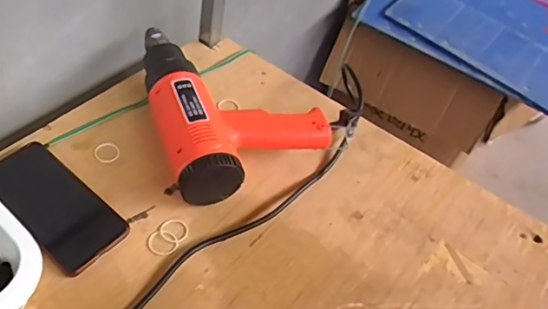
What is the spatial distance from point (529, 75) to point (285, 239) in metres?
0.929

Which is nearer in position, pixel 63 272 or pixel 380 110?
pixel 63 272

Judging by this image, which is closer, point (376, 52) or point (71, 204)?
point (71, 204)

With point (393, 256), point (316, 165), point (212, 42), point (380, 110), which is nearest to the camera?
point (393, 256)

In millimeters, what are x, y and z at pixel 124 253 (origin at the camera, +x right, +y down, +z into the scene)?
(-149, 98, 498)

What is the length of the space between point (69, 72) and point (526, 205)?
1593 millimetres

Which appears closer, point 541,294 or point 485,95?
point 541,294

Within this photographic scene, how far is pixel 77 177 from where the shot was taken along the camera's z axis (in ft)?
1.820

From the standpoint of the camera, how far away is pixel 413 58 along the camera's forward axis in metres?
1.313

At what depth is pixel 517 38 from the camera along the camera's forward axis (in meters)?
1.365

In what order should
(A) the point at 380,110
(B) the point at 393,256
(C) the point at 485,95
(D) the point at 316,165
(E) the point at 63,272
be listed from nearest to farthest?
(E) the point at 63,272, (B) the point at 393,256, (D) the point at 316,165, (C) the point at 485,95, (A) the point at 380,110

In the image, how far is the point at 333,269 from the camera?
1.756 feet

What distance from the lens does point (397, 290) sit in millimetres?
530

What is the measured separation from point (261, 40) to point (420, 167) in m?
0.528

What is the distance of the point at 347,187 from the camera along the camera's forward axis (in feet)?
2.014

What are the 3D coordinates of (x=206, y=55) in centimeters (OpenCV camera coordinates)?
(-10.2, -15.0, 75.1)

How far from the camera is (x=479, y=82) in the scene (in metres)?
1.256

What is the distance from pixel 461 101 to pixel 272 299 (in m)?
0.978

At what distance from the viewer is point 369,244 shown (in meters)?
0.561

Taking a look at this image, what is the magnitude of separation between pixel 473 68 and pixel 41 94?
99.8 centimetres

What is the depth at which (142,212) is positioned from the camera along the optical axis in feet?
1.766

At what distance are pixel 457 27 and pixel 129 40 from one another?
0.916 m

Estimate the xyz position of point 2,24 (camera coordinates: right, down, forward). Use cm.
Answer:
(-30.8, -14.7, 54.0)
